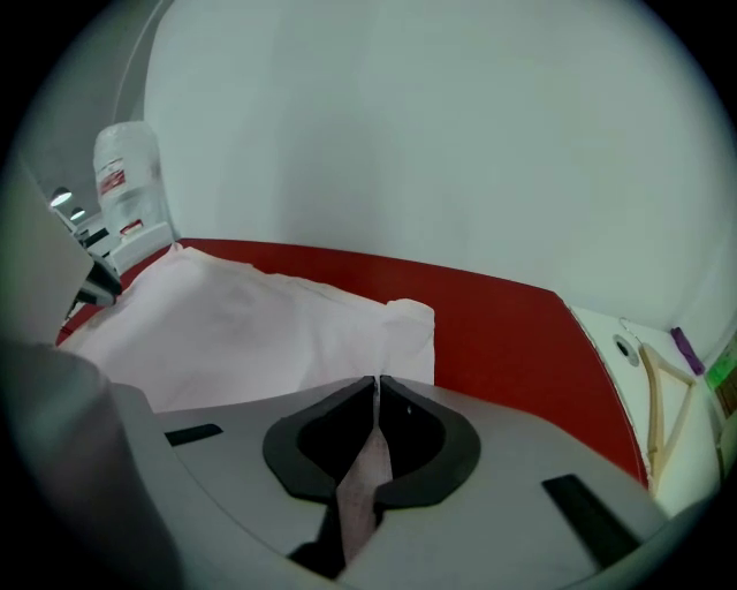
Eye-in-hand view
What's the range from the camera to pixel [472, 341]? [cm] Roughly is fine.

I'd say 15 cm.

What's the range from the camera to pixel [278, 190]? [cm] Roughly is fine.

I'd say 29 cm.

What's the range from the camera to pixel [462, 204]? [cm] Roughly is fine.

I'd say 22 cm.

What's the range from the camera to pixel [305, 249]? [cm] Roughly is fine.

I'd say 32 cm.

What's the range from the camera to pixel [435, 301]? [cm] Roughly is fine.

I'd say 20 cm.

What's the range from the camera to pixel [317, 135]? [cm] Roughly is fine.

I'd say 22 cm.

